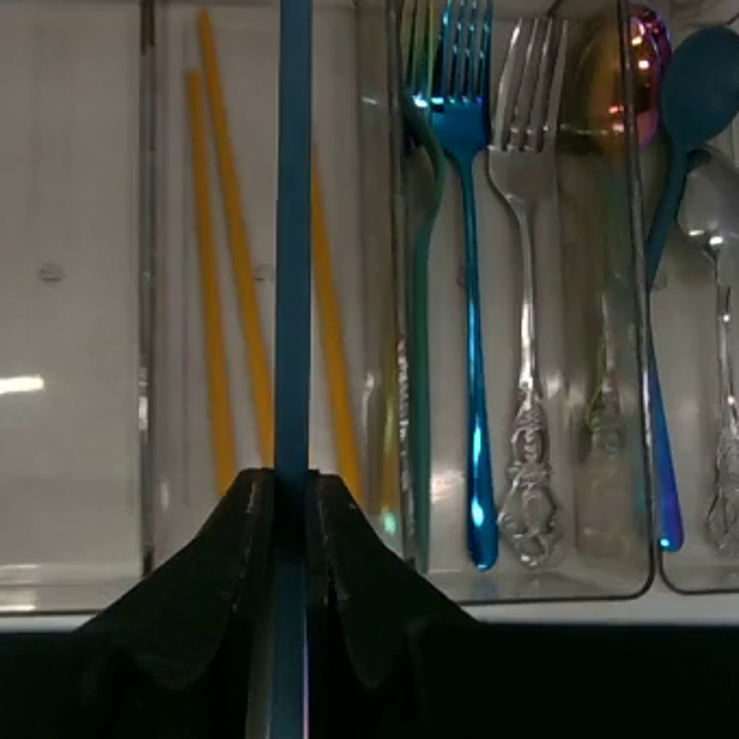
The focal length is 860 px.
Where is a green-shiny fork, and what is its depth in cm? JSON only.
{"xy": [418, 31], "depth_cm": 33.1}
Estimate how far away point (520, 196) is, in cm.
33.5
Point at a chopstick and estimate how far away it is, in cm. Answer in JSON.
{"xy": [220, 407], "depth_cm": 31.6}
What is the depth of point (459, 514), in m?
0.322
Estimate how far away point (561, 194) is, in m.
0.336
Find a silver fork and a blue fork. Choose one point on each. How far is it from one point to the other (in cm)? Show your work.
Silver fork: at (535, 68), depth ≈ 33.8 cm
Blue fork: at (466, 20), depth ≈ 33.2 cm
Offset across the image ≈ 3.3 cm
Depth offset = 33.8 − 33.2 = 0.6 cm
Straight-line distance = √(offset across the image² + depth offset²) = √(3.3² + 0.6²) = 3.4 cm
